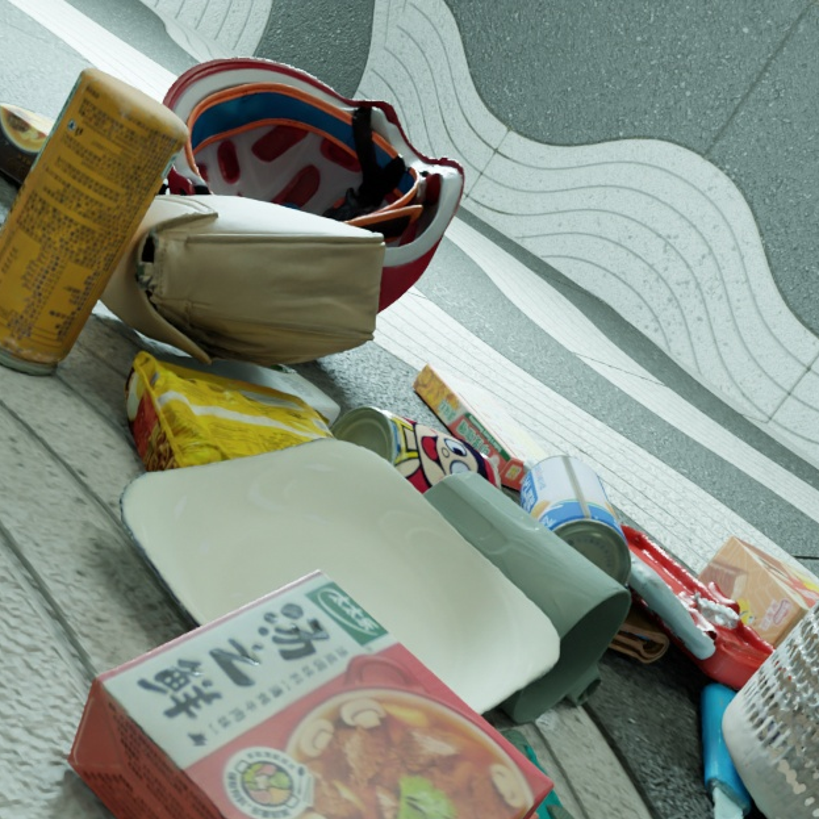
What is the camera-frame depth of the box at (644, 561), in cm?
82.8
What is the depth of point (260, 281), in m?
0.653
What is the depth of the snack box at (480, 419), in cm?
101.4
